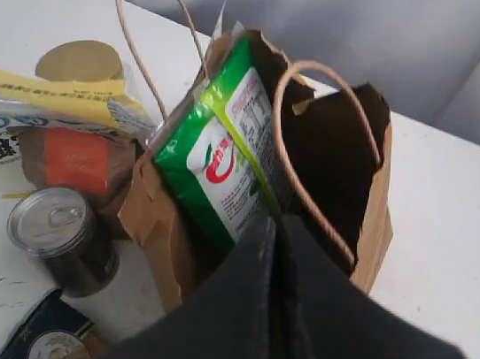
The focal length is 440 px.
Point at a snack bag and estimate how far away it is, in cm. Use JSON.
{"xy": [222, 164], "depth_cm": 35.9}
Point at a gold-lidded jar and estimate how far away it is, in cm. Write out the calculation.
Position in the image: (79, 60)
Edges: (39, 61), (120, 61)
Size in pixels = 120 - 39 = 81 px
Real size ≈ 9.1 cm
Depth = focal length * real size / size in pixels = 440 * 9.1 / 81 = 49.4 cm
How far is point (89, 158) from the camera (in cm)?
46.1
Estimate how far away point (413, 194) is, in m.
0.60
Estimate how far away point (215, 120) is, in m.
0.35
